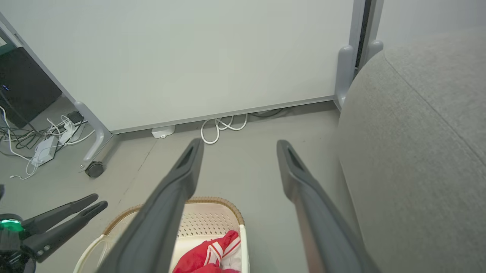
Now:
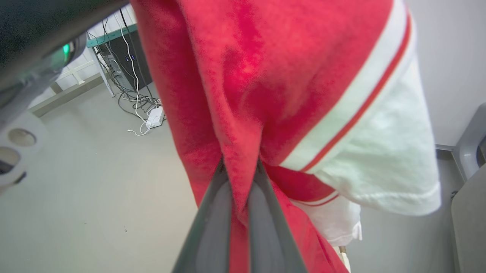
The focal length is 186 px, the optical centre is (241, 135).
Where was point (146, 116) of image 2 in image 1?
[33, 153]
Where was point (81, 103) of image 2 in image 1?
out of view
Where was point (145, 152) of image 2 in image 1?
[34, 195]
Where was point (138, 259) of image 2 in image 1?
out of view
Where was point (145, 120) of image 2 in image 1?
[29, 159]
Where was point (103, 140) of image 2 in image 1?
out of view
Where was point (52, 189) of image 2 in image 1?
out of view
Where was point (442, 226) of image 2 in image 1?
[340, 166]
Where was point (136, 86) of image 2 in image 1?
[18, 121]
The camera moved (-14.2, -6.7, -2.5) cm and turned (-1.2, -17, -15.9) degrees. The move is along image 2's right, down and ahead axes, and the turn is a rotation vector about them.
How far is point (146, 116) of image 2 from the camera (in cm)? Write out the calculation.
In image 1: (33, 153)
Lens distortion: too large to triangulate
Depth by eye ≈ 130.7 cm
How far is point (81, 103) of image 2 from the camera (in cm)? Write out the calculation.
In image 1: out of view, so can't triangulate
Depth by eye ≈ 192.2 cm
